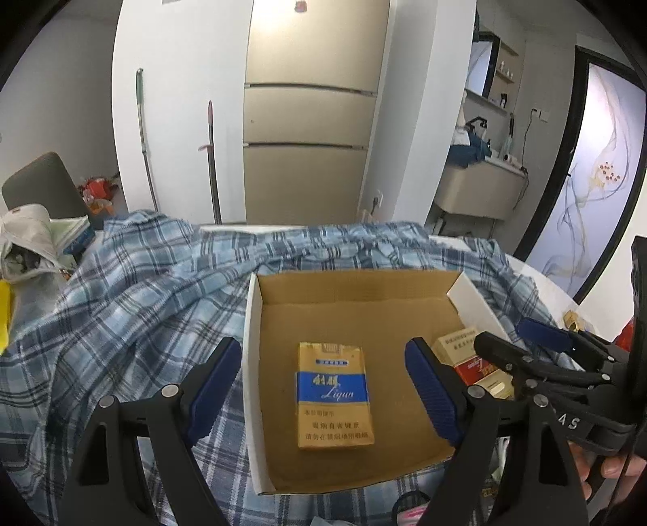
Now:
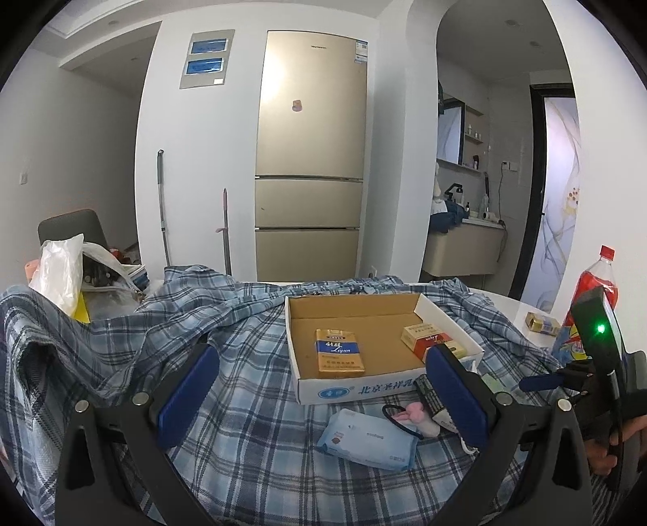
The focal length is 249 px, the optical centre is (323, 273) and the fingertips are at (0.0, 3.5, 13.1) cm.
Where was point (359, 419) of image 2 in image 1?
out of view
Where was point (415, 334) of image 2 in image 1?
[454, 355]
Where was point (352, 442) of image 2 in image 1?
out of view
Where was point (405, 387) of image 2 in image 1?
[433, 470]
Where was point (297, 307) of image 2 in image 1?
[272, 289]
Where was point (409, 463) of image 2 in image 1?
out of view
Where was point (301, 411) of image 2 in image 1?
[270, 501]
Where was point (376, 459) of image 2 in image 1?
out of view
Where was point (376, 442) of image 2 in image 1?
out of view
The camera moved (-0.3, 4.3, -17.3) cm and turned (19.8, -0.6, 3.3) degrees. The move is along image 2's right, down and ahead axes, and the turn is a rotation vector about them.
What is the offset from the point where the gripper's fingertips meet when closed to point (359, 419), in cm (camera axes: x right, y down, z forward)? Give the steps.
In image 1: out of view, so can't triangulate
Depth by eye ≈ 19.3 cm
Right of the camera ≈ 3.2 cm
Down from the camera ≈ 13.1 cm
Offset = (right, down, depth) - fingertips = (3.2, 13.1, 19.3) - (0.0, 3.5, 13.1) = (3.2, 9.6, 6.2) cm
Between the fingers? no
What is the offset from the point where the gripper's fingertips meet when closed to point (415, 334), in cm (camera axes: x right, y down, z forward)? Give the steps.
In image 1: (454, 355)
Lens distortion: large, but it mostly cancels out here
Corrected for the turn = (454, 355) rotated by (-19.8, 0.6, -3.3) degrees = (492, 458)
Parallax in y = 458 - 334 = 124 px
Pixels from centre = 458 - 273 = 185 px
Depth = (focal length · move down - pixels from centre · move ahead) / parallax = (249 · 4.3 - 185 · (-17.3)) / 124 = (1070.7 - (-3200.5)) / 124 = 4271.2 / 124 = 34.4 cm
Right of the camera ≈ 13.7 cm
Down from the camera ≈ 9.2 cm
Offset = (right, down, depth) - fingertips = (13.7, 9.2, 34.4) - (0.0, 3.5, 13.1) = (13.7, 5.7, 21.3) cm
Between the fingers? no
